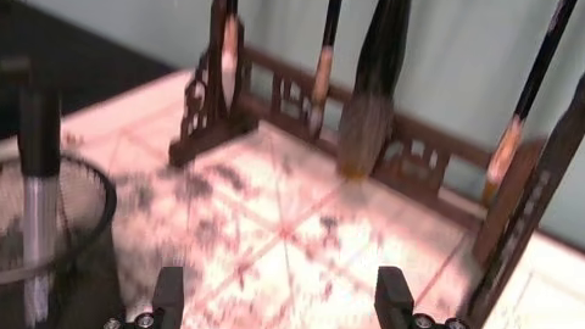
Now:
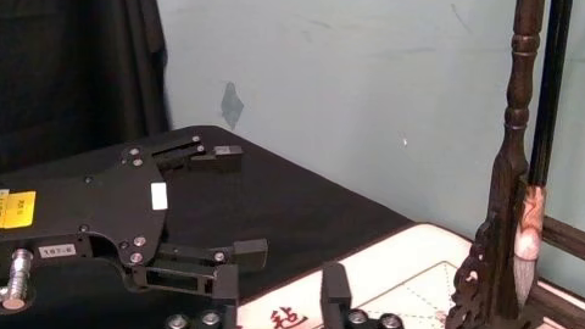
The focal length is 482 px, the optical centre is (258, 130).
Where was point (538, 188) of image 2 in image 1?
[231, 16]
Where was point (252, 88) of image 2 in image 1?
out of view
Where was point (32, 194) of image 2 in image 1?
out of view
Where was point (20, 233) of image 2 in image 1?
out of view
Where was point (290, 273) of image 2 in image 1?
[73, 109]
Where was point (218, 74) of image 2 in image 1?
out of view
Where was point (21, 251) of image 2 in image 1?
out of view
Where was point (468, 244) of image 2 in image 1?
hidden
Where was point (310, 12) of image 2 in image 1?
out of view
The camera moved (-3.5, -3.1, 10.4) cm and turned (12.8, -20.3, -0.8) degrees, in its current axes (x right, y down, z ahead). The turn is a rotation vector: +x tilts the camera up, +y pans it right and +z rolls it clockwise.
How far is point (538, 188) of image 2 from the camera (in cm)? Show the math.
Same point in image 1: (231, 16)
Lens distortion: small
Corrected for the turn = (231, 16) rotated by (-12.8, 20.3, 0.8) degrees = (406, 125)
Parallax in x = 406 − 538 = -132 px
Pixels from centre = 406 − 258 = 148 px
Depth = (focal length × move right − pixels from centre × move ahead) ÷ parallax = (482 × (-3.5) − 148 × 10.4) ÷ (-132) = (-1687 − 1539.2) ÷ (-132) = -3226.2 ÷ (-132) = 24.4 cm
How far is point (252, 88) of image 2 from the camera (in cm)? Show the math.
Same point in image 1: out of view, so can't triangulate
Depth by eye ≈ 65.4 cm
